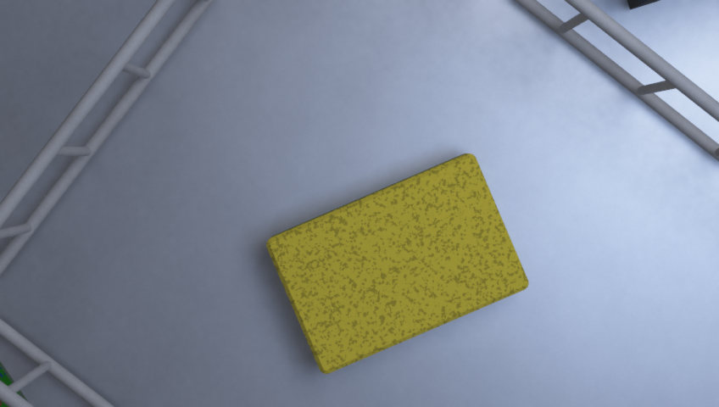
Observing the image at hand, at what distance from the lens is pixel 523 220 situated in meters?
0.713

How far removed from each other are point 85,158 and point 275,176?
3.79 inches

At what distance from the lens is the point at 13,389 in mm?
629

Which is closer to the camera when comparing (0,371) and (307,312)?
(307,312)

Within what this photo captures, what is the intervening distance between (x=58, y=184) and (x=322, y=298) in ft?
0.476

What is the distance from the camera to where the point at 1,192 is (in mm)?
712

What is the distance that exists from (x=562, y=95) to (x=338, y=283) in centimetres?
14.9

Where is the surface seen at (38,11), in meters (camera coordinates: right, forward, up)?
(-0.162, 0.709, 0.097)

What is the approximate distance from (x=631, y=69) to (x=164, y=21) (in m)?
0.238

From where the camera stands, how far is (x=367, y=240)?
68.9 cm

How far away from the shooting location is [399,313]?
2.264ft

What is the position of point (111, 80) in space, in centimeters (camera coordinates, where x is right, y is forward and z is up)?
(-10.9, 61.6, 5.4)

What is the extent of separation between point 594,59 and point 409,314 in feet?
0.518

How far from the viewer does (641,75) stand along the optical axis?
71.1cm

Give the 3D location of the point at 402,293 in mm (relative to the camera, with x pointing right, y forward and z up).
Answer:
(21, 690, -44)

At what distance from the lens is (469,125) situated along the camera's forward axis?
712 mm

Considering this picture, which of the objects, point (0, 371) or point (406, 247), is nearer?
point (406, 247)

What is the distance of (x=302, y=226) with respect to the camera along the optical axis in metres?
0.690

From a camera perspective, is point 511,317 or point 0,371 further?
point 0,371

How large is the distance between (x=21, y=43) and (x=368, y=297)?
218 mm

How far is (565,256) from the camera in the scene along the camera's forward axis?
71.4 centimetres
